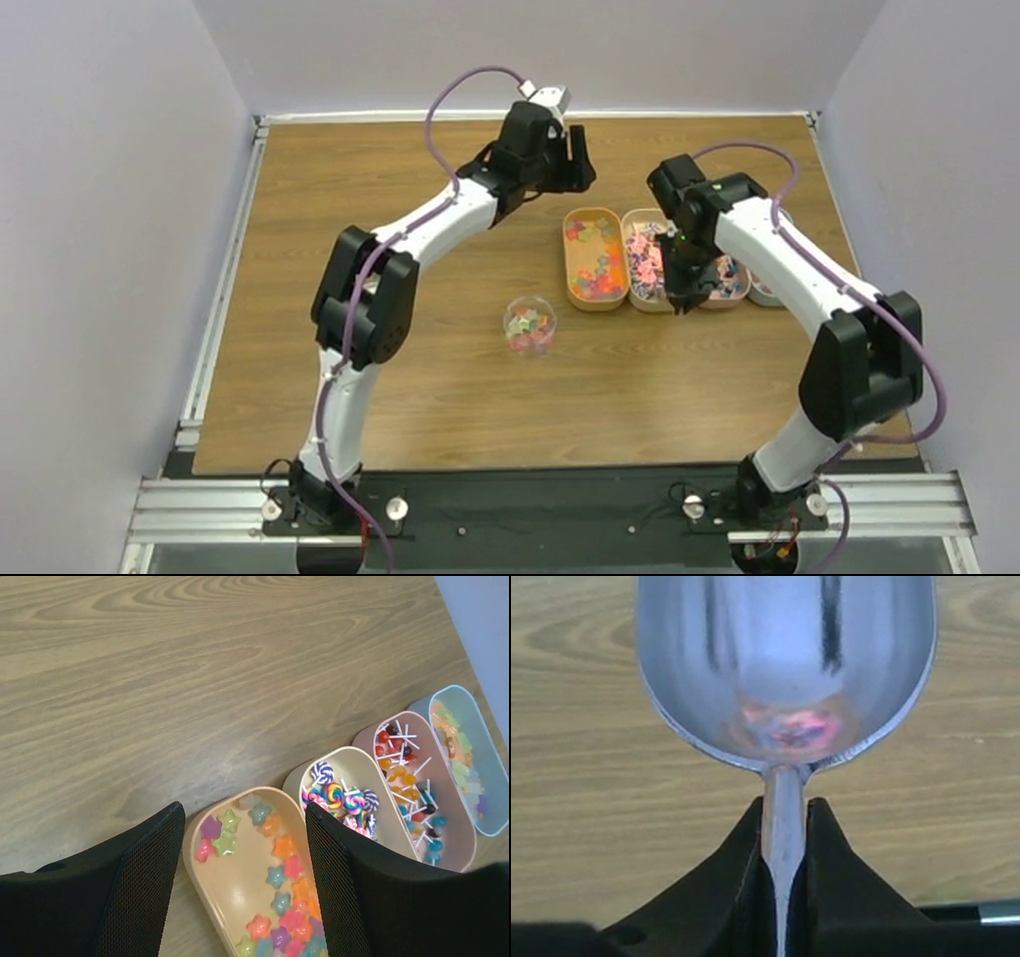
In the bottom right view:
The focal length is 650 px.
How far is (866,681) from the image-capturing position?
0.106 metres

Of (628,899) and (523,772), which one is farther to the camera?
(628,899)

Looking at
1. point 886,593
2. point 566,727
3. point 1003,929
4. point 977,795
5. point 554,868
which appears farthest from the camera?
point 554,868

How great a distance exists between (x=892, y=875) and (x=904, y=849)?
0.021m

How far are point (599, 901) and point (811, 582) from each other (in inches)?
11.12

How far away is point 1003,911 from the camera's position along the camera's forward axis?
0.369 metres

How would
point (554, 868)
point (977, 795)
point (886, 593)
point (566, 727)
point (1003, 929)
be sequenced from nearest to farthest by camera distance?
1. point (1003, 929)
2. point (886, 593)
3. point (566, 727)
4. point (977, 795)
5. point (554, 868)

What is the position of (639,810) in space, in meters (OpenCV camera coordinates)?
(-0.056, 0.019, 0.301)

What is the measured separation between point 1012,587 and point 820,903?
0.586 ft

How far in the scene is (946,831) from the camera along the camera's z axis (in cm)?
31.7

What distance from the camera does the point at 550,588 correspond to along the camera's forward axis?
8.72 inches

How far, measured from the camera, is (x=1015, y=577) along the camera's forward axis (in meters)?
0.220

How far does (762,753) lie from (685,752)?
173 millimetres

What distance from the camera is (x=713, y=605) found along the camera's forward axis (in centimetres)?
10.1

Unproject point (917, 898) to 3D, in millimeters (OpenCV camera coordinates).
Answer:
(84, 72, 356)

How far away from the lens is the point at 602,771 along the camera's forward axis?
0.282 metres

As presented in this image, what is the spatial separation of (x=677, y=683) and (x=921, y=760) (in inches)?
7.76

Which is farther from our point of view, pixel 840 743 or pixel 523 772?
pixel 523 772

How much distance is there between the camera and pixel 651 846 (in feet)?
1.047

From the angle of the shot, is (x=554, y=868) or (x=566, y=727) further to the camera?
(x=554, y=868)

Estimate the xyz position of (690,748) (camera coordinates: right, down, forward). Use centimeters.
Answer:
(-3.1, -0.8, 27.5)

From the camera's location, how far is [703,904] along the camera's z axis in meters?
0.088

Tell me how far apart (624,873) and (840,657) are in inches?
9.98
